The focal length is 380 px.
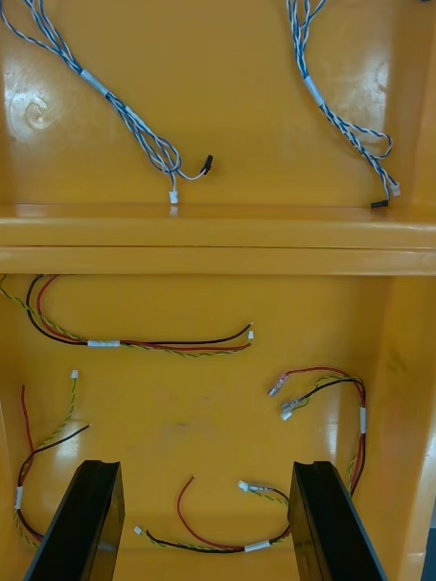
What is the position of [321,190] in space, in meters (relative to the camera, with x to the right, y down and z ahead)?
(0.072, -0.069, 0.263)

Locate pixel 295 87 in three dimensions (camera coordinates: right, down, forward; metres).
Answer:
(0.050, -0.131, 0.244)

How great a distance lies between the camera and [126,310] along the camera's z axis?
279 mm

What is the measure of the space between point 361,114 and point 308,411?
0.224m

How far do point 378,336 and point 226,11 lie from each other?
0.247 m

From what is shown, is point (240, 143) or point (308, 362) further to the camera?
point (308, 362)

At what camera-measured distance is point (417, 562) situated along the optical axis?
0.923 ft

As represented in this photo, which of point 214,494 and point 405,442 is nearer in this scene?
point 405,442

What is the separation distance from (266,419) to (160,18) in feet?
0.965

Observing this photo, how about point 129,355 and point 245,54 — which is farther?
point 129,355

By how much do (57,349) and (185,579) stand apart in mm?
232

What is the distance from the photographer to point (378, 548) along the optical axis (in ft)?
1.013

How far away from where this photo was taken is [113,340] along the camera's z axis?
285mm

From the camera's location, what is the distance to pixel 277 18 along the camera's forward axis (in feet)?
0.764

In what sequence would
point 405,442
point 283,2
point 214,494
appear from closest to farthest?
1. point 283,2
2. point 405,442
3. point 214,494

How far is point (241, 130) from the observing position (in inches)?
9.82

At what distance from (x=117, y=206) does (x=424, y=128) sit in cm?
21.2

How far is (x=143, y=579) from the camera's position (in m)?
0.325

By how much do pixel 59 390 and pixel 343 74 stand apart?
0.304 metres

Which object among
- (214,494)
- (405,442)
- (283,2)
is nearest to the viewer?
(283,2)

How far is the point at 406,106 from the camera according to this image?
25.1cm

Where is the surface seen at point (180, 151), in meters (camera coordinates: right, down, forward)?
(-0.025, -0.092, 0.251)

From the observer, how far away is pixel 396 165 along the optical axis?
0.857ft
